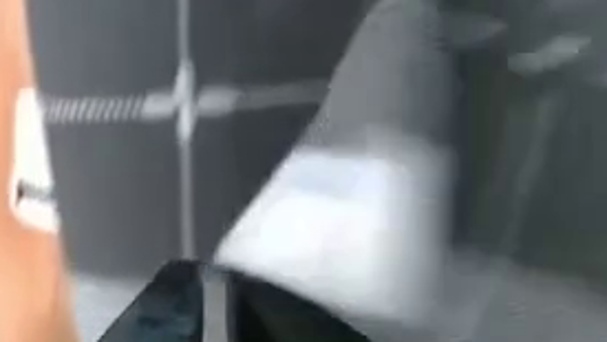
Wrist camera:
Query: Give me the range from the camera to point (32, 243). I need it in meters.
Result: 0.171 m.
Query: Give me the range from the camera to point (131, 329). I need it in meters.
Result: 0.073 m.
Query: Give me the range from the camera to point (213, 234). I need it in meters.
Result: 0.132 m.
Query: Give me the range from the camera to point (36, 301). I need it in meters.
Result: 0.177 m.
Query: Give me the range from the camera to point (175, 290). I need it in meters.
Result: 0.085 m.
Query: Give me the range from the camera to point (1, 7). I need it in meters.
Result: 0.148 m.
